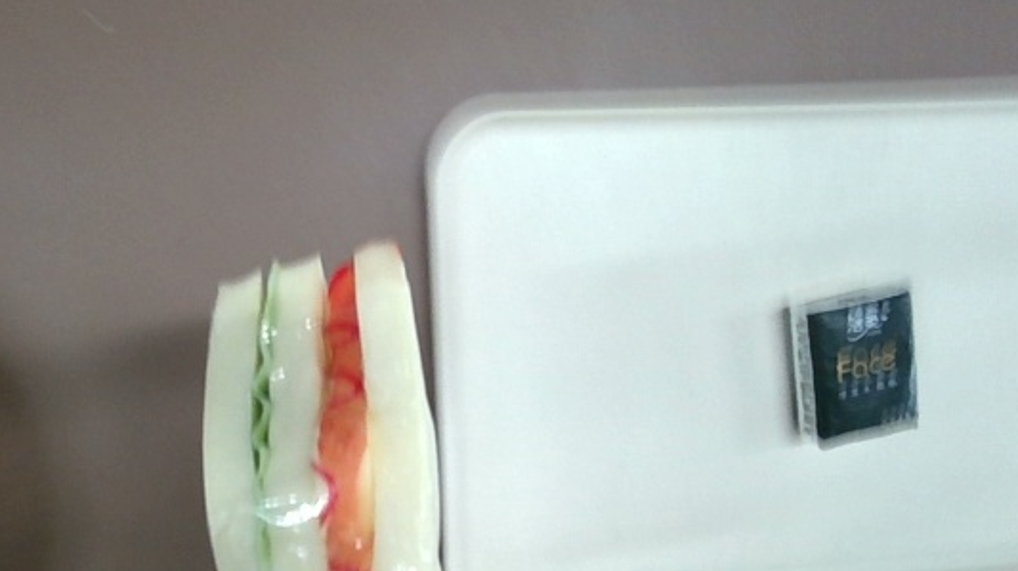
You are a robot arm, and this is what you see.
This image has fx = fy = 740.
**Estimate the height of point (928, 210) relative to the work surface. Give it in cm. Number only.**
0.0

